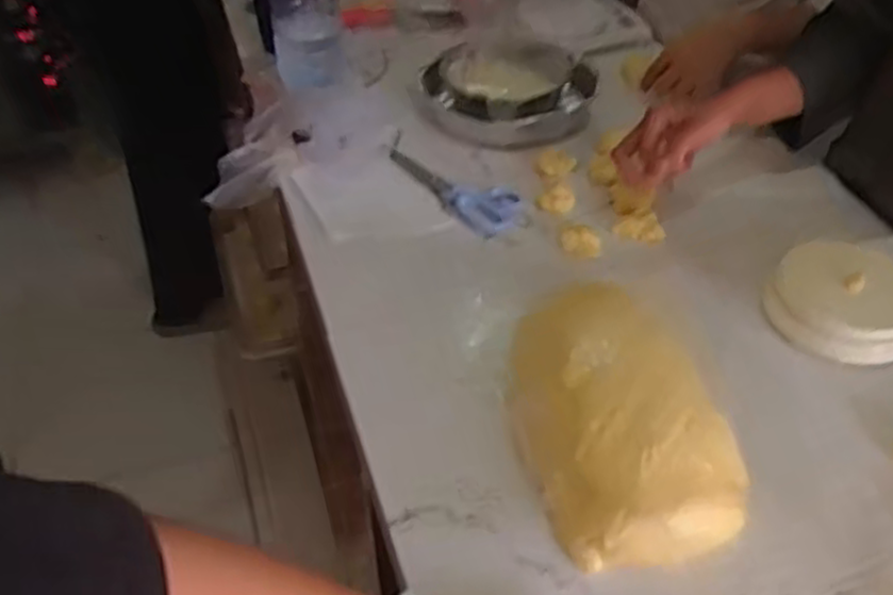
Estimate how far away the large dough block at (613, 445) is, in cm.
62.3
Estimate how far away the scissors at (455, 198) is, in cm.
88.6
